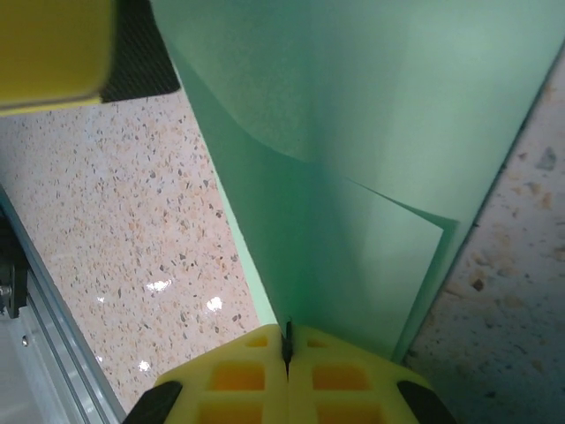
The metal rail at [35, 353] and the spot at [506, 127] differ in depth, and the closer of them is the spot at [506, 127].
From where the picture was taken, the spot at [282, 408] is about 5 cm away.
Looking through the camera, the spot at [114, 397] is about 20 cm away.
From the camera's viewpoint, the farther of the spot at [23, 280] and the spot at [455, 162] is the spot at [23, 280].
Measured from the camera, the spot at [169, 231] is 14 cm away.
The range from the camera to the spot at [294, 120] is 9 cm.
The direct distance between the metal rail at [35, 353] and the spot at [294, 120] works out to 35 cm.
